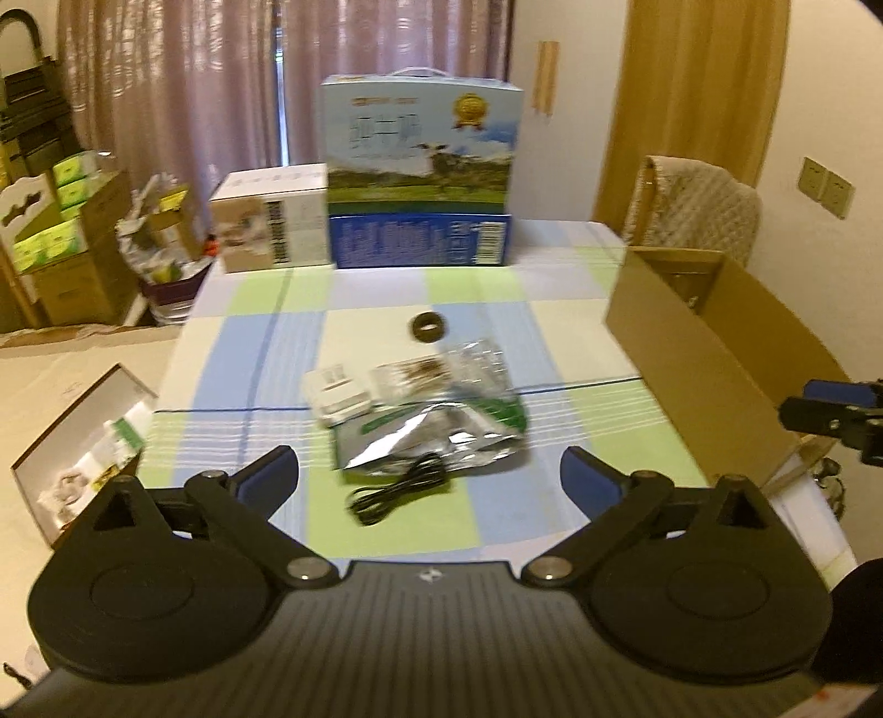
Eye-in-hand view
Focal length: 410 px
On a crowded shelf, which would be harder to squeeze into a gap, the white plug or the cardboard box at x=421, y=143? Return JSON.

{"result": "the cardboard box"}

Which way should the white box at x=268, y=215 be pushed to move it toward the nearest side edge of the photo, left or right? Return JSON.

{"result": "left"}

To hold on to the white box at x=268, y=215 for as long as possible while panning, which way should the camera go, left or right? Return JSON.

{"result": "left"}

